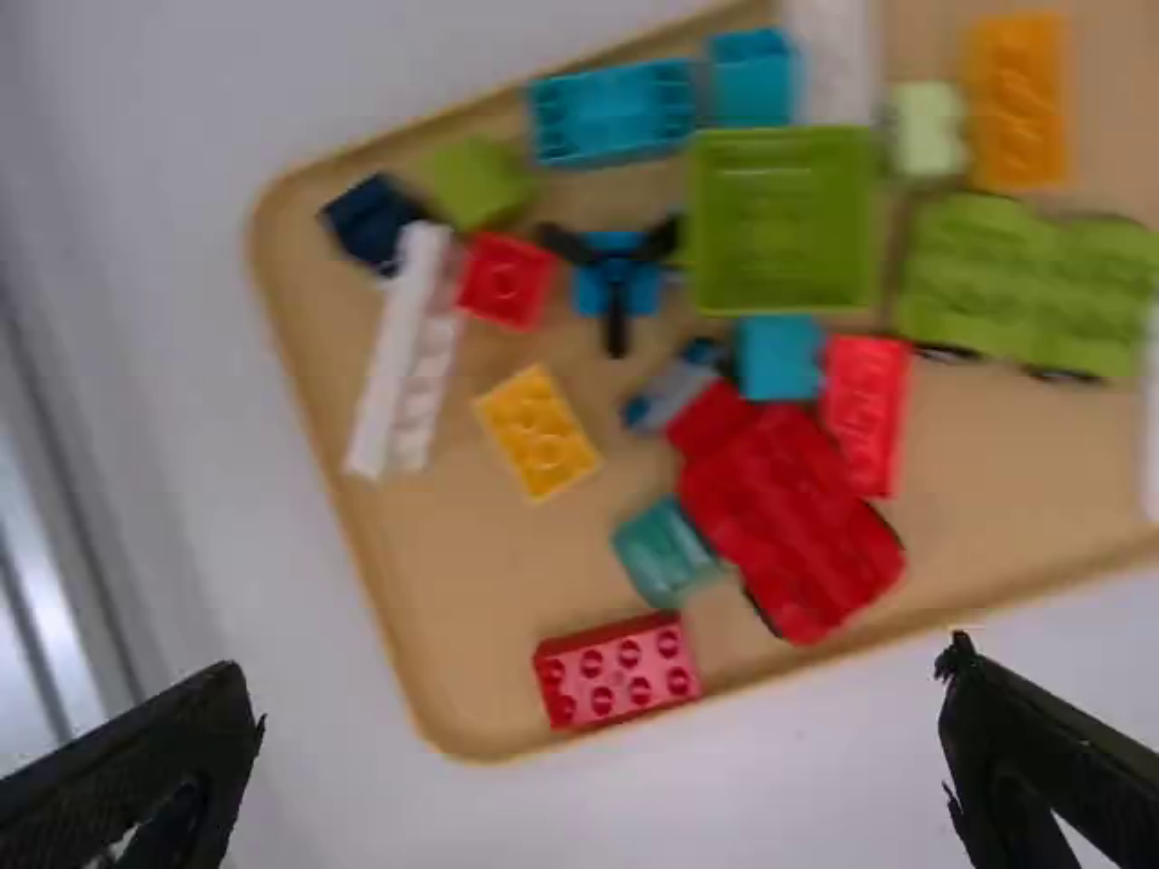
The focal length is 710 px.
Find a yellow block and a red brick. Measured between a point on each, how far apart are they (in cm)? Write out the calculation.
Yellow block: at (536, 429), depth ~ 27.9 cm
Red brick: at (618, 672), depth ~ 28.7 cm
Difference across the image ~ 10.4 cm
Depth difference = 28.7 - 27.9 = 0.8 cm
Total distance = sqrt(difference across the image**2 + depth difference**2) = sqrt(10.4**2 + 0.8**2) = 10.4 cm
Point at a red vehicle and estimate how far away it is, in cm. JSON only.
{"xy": [797, 525], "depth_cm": 26.7}
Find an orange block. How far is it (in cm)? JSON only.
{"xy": [1018, 102], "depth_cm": 26.2}
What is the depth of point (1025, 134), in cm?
26.3
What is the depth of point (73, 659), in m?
0.292
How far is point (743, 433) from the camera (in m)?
0.264
